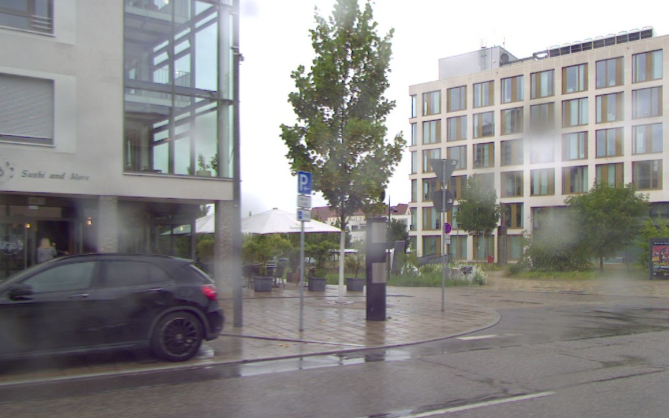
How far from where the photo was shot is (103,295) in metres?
7.60

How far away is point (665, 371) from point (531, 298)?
33.9 feet

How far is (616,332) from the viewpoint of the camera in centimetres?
1074

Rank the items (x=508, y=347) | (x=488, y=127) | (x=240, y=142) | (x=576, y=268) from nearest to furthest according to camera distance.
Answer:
(x=508, y=347), (x=240, y=142), (x=576, y=268), (x=488, y=127)

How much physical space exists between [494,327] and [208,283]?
582 centimetres

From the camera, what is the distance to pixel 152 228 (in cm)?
2223

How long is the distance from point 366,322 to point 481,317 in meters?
2.63

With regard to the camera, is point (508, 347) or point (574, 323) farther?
point (574, 323)

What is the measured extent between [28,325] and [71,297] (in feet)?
1.89

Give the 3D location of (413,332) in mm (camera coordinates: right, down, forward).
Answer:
(1422, 2155, 10148)

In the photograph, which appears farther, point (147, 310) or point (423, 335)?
point (423, 335)

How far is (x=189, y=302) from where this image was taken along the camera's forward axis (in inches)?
323

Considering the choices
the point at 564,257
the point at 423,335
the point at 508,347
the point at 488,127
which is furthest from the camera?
the point at 488,127

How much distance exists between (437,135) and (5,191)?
55103 mm

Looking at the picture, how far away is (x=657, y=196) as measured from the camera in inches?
2036

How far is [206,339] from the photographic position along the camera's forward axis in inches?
321

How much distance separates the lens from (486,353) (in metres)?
8.44

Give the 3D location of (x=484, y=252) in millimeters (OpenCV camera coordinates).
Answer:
(16588, 4589, 62328)

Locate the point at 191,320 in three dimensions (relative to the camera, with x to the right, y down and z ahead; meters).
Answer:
(-2.05, 1.53, 8.12)

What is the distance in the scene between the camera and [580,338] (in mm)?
9881

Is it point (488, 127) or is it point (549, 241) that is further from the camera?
point (488, 127)

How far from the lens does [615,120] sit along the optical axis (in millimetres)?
54392

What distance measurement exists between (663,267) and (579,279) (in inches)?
278
